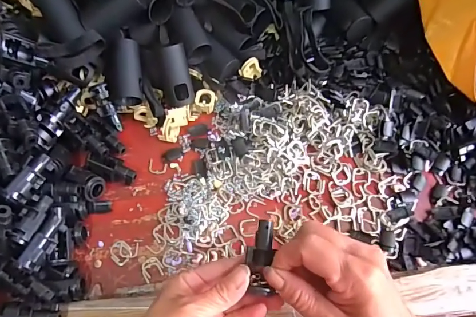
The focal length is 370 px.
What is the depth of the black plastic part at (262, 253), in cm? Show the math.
Endpoints: (261, 219), (259, 295)
Real size ≈ 5.5 cm
Size in the image = sqrt((261 - 259)^2 + (295 - 219)^2) = 76 px
Distance from the camera = focal length * real size / size in the image = 370 * 5.5 / 76 = 26.8 cm
